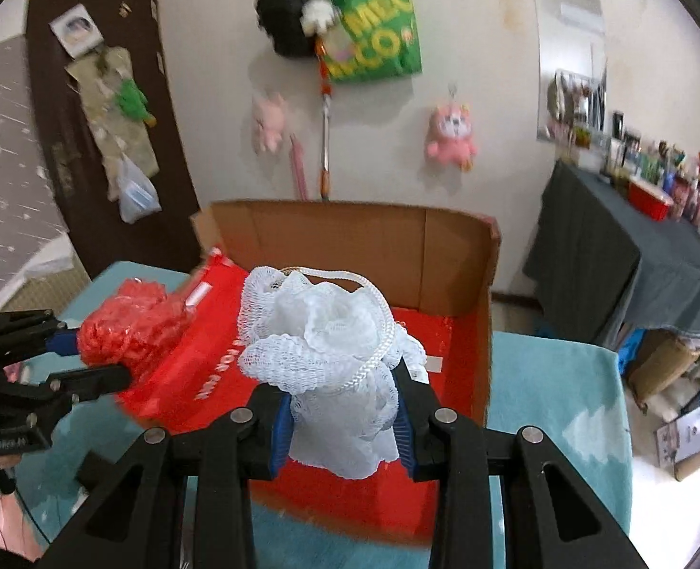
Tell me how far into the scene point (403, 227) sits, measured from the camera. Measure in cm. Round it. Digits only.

30

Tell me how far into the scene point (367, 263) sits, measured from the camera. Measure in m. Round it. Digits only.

0.34

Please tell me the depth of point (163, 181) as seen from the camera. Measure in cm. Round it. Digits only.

130

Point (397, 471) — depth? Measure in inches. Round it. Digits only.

8

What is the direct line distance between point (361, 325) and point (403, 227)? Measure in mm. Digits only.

223

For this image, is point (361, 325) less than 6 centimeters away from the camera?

No

